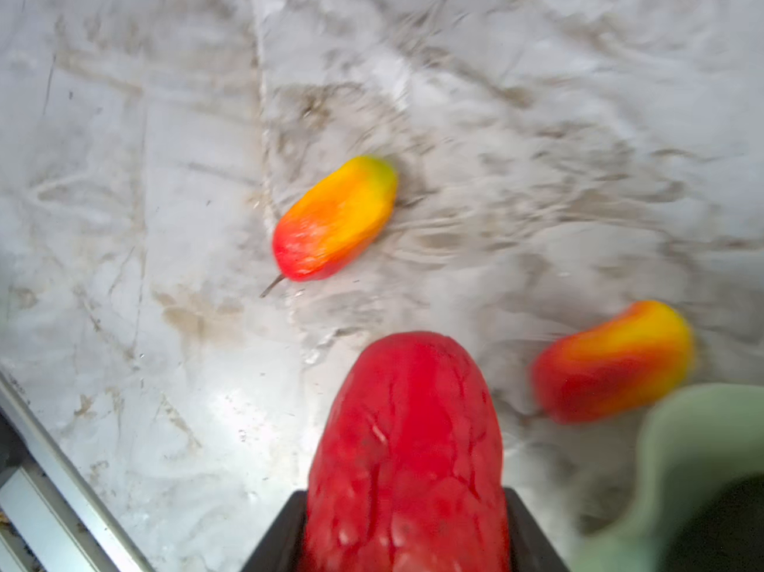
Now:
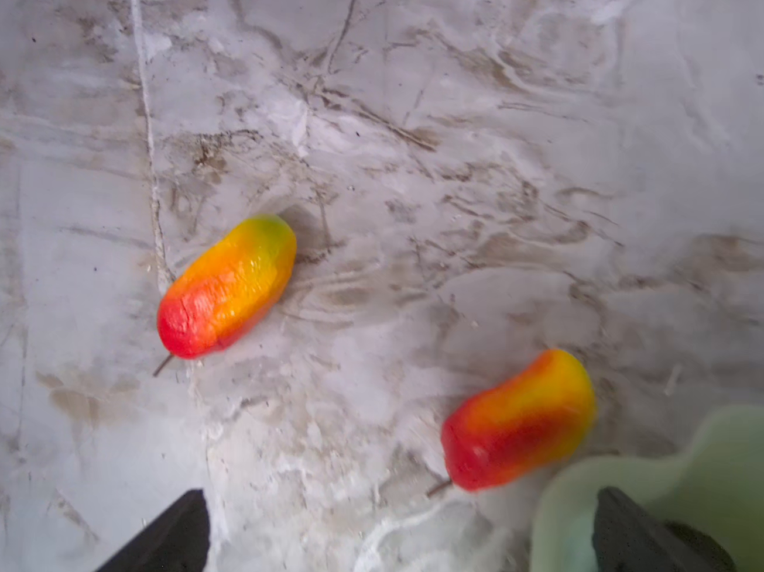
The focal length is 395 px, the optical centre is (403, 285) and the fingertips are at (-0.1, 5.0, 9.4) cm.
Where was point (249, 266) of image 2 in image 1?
[359, 198]
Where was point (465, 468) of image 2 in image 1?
[555, 404]
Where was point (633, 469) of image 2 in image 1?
[753, 399]
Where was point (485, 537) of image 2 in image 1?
[568, 478]
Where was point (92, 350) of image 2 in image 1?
[202, 274]
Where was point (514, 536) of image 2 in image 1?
[597, 480]
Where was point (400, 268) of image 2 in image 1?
[492, 217]
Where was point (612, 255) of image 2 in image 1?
[706, 216]
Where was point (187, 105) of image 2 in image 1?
[297, 59]
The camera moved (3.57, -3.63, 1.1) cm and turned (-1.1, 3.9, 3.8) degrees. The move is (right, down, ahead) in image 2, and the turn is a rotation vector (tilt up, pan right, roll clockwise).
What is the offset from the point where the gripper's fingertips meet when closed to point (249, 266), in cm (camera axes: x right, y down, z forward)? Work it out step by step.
In image 1: (359, 198)
Lens distortion: small
With the camera's turn undone = (359, 198) rotated by (1.1, -3.9, -3.8) degrees = (325, 193)
Shift in x = 325 − 249 = 76 px
Pixels from centre = 325 − 403 = -78 px
Depth = (focal length × move right − pixels from centre × move ahead) / shift = (395 × 3.57 − (-78) × 1.1) / 76 = (1410.15 − (-85.8)) / 76 = 1495.95 / 76 = 19.7 cm
Right of the camera = (x − centre x) × depth / focal length = (249 − 403) × 19.7 / 395 = -7.7 cm
Down from the camera = (y − centre y) × depth / focal length = (266 − 285) × 19.7 / 395 = -0.9 cm
Offset = (right, down, depth) − fingertips = (-7.7, -0.9, 19.7) − (-0.1, 5.0, 9.4) = (-7.6, -5.9, 10.3) cm
Between the fingers? no
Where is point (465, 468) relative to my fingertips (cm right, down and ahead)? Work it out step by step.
In image 1: (555, 404)
Lens distortion: small
With the camera's turn undone = (555, 404) rotated by (1.1, -3.9, -3.8) degrees = (531, 384)
Shift in y = 384 − 468 = -84 px
Pixels from centre = 384 − 285 = 99 px
Depth = (focal length × move down − pixels from centre × move ahead) / shift = (395 × (-3.63) − 99 × 1.1) / (-84) = (-1433.85 − 108.9) / (-84) = -1542.75 / (-84) = 18.4 cm
Right of the camera ≈ 2.9 cm
Down from the camera ≈ 8.0 cm
Offset = (right, down, depth) − fingertips = (2.9, 8.0, 18.4) − (-0.1, 5.0, 9.4) = (3.0, 3.0, 9.0) cm
Between the fingers? no
